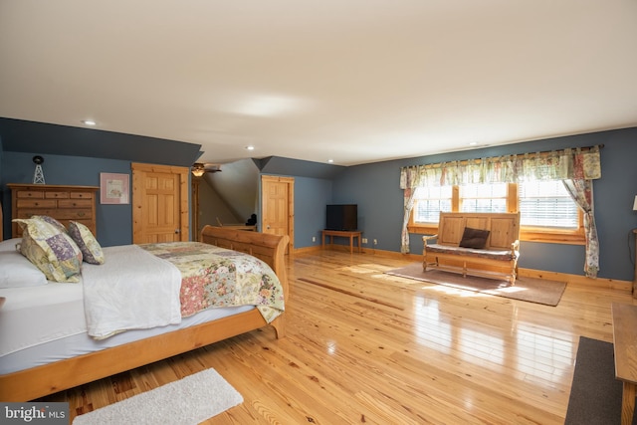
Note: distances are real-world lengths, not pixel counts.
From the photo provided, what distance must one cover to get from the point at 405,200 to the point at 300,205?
2641mm

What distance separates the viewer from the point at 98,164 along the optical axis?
491cm

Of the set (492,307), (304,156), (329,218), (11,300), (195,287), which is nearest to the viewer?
(11,300)

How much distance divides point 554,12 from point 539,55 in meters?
0.54

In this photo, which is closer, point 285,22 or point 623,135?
point 285,22

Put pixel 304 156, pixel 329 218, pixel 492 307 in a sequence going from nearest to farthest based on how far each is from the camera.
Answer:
pixel 492 307 → pixel 304 156 → pixel 329 218

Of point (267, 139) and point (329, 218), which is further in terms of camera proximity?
point (329, 218)

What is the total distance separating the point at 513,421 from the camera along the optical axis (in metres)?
1.66

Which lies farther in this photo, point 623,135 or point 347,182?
point 347,182

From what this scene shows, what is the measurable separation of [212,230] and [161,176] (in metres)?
2.51

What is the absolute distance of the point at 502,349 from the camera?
2.49 metres

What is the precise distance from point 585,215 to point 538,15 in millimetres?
4044

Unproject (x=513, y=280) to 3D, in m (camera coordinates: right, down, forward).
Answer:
(2.98, 1.04, 4.46)

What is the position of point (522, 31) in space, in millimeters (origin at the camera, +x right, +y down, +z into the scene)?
(1289, -1147, 1846)

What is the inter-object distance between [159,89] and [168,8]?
1.29 meters

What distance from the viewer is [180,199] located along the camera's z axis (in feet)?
19.0

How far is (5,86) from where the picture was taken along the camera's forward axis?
2.62m

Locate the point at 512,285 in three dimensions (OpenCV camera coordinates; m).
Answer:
(2.95, 1.11, 4.45)

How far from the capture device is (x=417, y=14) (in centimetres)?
168

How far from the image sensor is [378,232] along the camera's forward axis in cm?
721

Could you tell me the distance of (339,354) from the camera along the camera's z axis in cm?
241

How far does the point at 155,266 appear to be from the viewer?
2188mm

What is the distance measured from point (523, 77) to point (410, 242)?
14.7 ft
